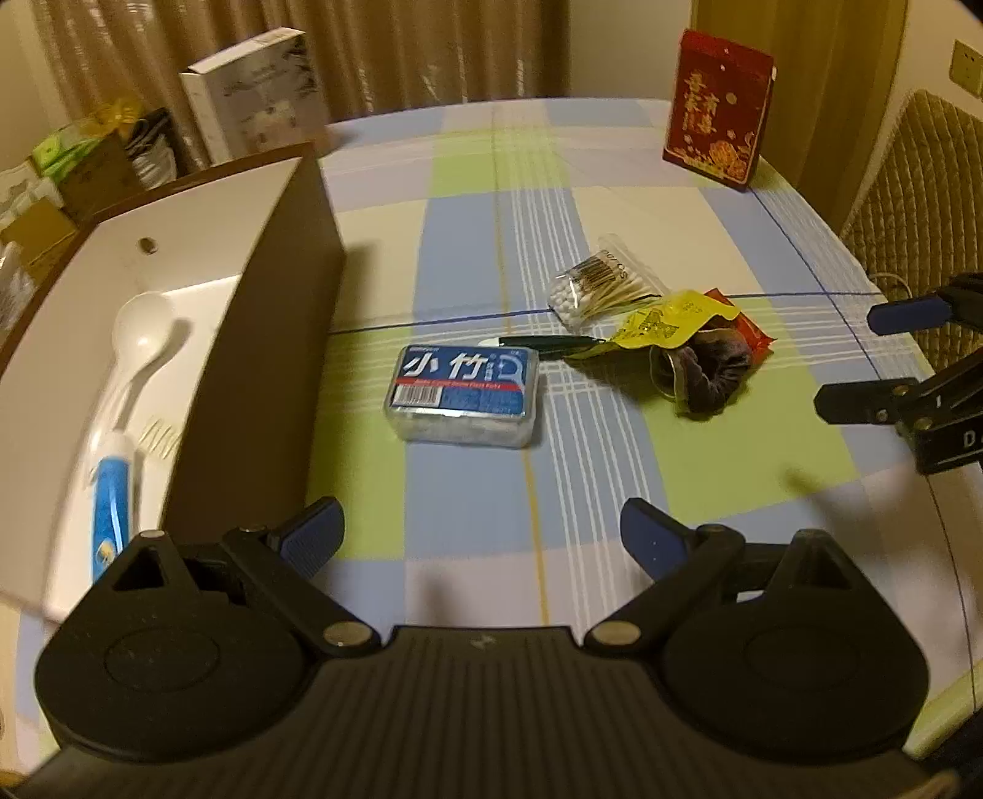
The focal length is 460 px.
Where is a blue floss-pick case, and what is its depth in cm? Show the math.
Position in the image: (464, 394)
Endpoints: (389, 390), (535, 400)
Size in pixels = √((535 − 389)² + (400 − 390)²) = 146 px
Physical size ≈ 8.4 cm
Depth = focal length × physical size / size in pixels = 460 × 8.4 / 146 = 26.5 cm
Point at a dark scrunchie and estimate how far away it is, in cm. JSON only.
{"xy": [707, 375], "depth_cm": 26.2}
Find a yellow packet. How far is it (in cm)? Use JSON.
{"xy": [667, 320], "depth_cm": 26.7}
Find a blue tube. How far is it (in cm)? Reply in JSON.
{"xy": [111, 504], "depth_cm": 22.8}
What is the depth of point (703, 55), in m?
0.33
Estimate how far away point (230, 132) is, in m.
0.40
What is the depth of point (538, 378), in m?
0.27
